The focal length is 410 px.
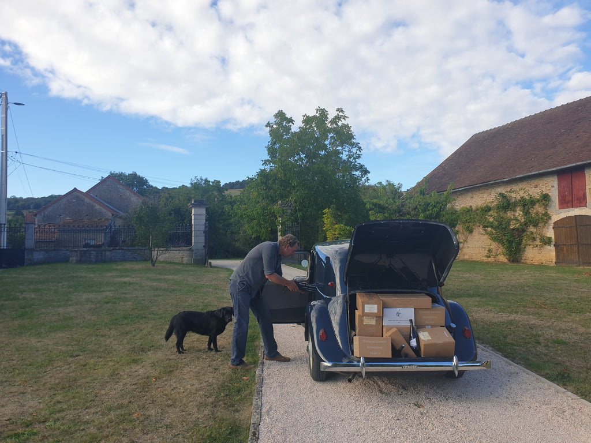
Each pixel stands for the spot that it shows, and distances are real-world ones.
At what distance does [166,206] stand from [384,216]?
1575 centimetres

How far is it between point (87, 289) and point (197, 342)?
6.74m

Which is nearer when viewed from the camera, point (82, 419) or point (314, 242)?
point (82, 419)

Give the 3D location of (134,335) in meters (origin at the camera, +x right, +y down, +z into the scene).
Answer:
(-2.44, 1.74, 6.21)

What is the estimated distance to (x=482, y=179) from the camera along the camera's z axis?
72.3 ft

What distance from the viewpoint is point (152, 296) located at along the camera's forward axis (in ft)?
33.1

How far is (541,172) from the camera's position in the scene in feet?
61.4

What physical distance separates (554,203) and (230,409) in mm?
19593

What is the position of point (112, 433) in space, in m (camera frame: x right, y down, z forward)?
(-1.40, 1.63, 3.13)

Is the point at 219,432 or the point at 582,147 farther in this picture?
the point at 582,147

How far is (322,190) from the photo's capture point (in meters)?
19.1

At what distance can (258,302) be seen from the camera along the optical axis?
5.04 meters

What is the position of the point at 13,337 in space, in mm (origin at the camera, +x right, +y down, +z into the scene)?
(-4164, 1718, 6035)

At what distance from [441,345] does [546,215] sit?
1824 centimetres

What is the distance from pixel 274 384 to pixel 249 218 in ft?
55.3

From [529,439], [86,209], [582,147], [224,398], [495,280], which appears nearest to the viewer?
[529,439]

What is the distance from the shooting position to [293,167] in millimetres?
19328

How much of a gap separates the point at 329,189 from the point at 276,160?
2.87 m

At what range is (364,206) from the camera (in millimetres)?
20766

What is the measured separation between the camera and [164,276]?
15.1m

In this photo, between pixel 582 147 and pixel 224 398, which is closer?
pixel 224 398

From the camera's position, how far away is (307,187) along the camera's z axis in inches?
757

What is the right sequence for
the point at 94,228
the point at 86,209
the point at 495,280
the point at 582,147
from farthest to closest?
the point at 86,209 → the point at 94,228 → the point at 582,147 → the point at 495,280
